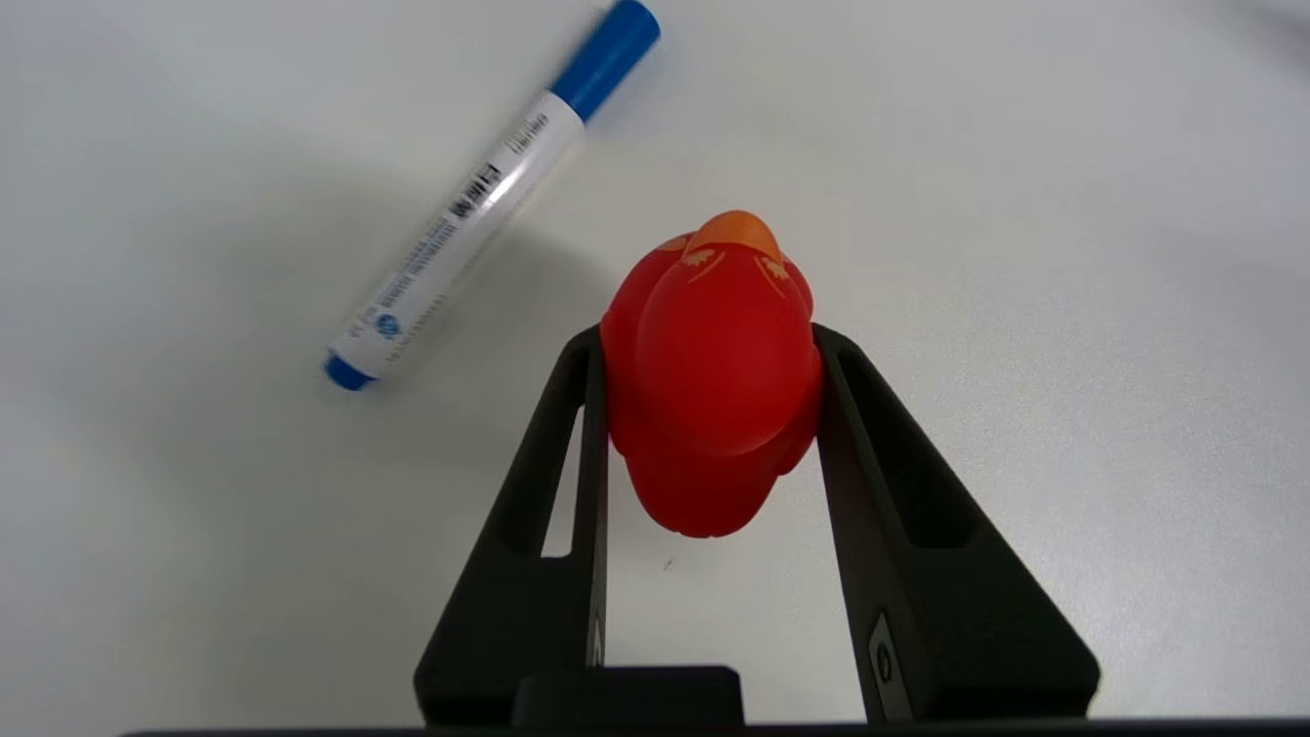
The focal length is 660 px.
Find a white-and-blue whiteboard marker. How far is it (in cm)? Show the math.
Pixel: (402, 305)
Endpoints: (470, 178), (511, 212)
Span in the image = sqrt((511 - 470)^2 + (212 - 178)^2) = 53 px
Real span: about 1.5 cm
Distance = focal length * real span / span in the image = 660 * 1.5 / 53 = 18.7 cm
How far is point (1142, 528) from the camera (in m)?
0.187
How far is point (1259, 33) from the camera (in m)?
0.200
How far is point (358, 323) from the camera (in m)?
0.192
